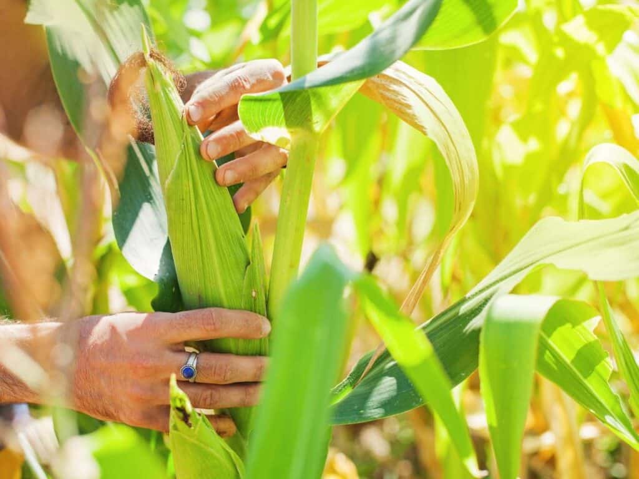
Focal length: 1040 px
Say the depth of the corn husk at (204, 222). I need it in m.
0.784 m
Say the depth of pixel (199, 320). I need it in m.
0.784 m
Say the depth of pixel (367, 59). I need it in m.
0.627 m
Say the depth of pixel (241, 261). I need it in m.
0.796 m
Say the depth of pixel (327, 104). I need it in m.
0.747 m
